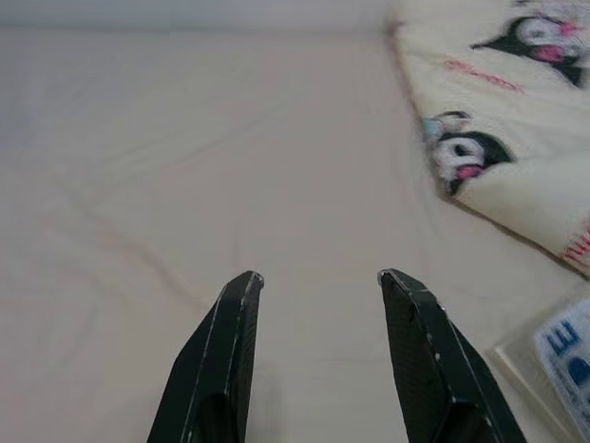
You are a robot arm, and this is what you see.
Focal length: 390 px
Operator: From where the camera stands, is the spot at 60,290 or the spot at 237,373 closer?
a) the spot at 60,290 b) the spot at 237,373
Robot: b
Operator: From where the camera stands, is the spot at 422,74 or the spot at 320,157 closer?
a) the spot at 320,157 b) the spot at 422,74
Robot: a
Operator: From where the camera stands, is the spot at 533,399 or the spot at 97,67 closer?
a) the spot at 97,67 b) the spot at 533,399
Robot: b
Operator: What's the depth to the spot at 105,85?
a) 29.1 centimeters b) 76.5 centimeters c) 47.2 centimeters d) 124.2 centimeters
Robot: b
